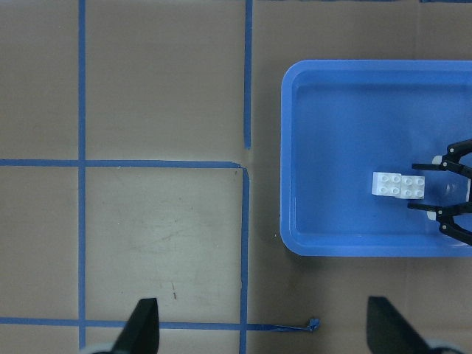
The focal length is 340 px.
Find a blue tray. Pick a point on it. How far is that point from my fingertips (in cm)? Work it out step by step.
Where the fingertips would meet: pixel (264, 301), depth ≈ 16.0 cm
Blue tray: pixel (359, 117), depth ≈ 49.3 cm
Forward = object depth - fingertip depth = 49.3 - 16.0 = 33.3 cm
Right of the fingertips ≈ 16.3 cm
Down from the fingertips ≈ -14.5 cm
Straight-line distance = √(forward² + right² + down²) = √(33.3² + 16.3² + (-14.5)²) = 39.8 cm
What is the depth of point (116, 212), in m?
0.510
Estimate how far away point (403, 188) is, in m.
0.478
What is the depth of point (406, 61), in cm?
45.7
